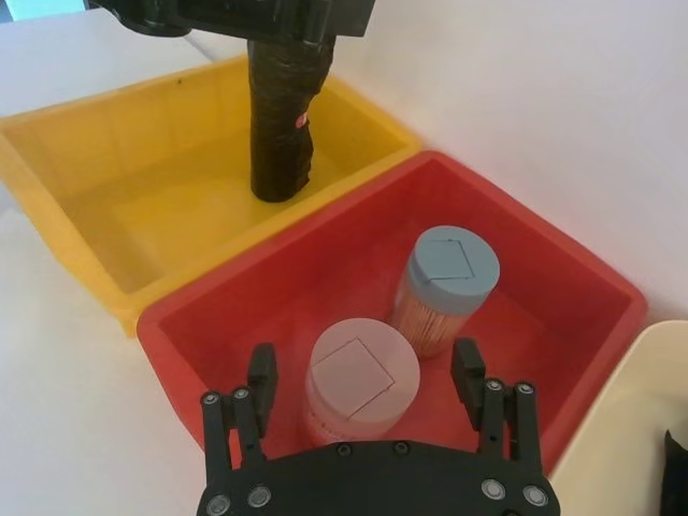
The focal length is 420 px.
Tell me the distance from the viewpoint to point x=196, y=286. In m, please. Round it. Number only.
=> 0.23
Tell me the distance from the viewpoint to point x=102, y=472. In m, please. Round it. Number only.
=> 0.22
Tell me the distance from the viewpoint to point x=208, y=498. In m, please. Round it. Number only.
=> 0.10
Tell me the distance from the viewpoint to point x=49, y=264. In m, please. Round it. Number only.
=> 0.29
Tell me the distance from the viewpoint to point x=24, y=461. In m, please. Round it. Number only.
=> 0.22
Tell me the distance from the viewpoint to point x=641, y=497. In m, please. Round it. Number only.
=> 0.25
